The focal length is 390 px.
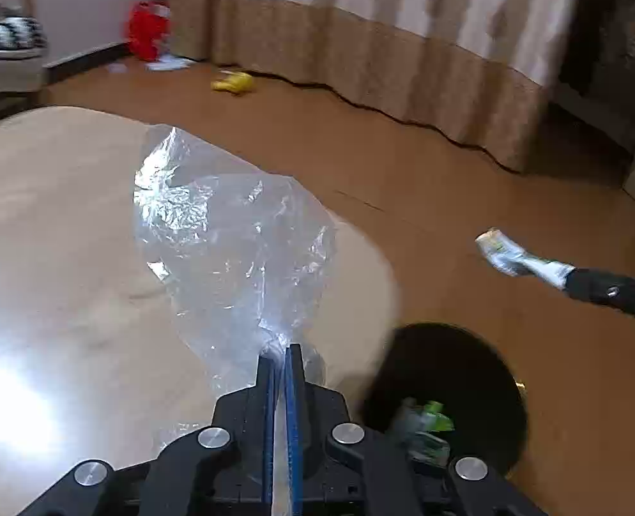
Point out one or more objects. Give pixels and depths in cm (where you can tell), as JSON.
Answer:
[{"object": "wooden table", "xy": [17, 232], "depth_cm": 24.4}, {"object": "crumpled clear plastic bag", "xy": [228, 257]}]

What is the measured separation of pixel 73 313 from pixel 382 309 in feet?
0.66

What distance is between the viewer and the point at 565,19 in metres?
1.09

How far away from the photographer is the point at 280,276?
0.13m

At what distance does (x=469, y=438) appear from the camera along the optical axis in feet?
1.78

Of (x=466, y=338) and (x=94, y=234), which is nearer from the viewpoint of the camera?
(x=94, y=234)

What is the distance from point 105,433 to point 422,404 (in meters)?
0.56

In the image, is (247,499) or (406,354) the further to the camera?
(406,354)

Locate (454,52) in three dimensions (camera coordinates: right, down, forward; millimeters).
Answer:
(599, -860, 1425)

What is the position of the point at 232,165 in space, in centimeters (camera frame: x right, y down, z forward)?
(-3.1, -3.4, 13.9)

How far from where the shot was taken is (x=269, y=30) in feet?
5.53

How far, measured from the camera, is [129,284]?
0.767 ft

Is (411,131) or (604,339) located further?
(411,131)

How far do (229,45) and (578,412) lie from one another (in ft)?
6.99

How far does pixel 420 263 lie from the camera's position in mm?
1007

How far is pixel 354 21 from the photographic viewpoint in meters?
1.51

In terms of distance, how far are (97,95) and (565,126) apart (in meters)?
3.04

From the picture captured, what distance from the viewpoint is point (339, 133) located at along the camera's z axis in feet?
4.90
